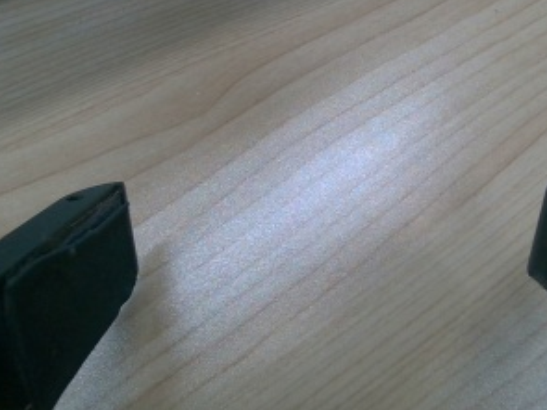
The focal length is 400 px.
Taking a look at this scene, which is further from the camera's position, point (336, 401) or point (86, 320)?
point (336, 401)

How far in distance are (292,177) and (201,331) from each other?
5.0 cm

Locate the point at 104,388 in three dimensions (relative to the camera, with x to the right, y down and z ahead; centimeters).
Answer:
(-4.0, 4.3, 9.9)

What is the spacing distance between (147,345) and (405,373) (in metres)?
0.065

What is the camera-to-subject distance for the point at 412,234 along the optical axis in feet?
0.378

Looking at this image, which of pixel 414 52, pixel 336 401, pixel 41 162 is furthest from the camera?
pixel 414 52

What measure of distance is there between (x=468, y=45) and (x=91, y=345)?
6.02 inches

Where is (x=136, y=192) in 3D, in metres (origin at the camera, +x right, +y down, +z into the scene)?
(-0.039, -0.004, 0.119)

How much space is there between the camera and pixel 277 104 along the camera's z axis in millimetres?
132

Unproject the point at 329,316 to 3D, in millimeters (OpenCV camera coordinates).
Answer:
(15, 29, 106)

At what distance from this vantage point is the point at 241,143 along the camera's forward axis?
12.6cm

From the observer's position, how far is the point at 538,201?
0.120m

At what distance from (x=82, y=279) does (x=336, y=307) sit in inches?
2.45

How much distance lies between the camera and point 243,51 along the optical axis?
0.141 m

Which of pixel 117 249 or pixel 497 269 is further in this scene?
pixel 497 269

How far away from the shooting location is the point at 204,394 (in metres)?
0.098

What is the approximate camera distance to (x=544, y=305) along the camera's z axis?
0.108 metres

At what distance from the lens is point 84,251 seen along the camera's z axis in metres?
0.072

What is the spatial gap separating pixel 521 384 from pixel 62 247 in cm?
11.1

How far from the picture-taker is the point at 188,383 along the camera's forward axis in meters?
0.099

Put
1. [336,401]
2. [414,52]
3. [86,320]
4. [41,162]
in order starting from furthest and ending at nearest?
[414,52] > [41,162] > [336,401] > [86,320]

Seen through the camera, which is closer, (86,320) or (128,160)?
(86,320)

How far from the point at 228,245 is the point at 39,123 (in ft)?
0.229
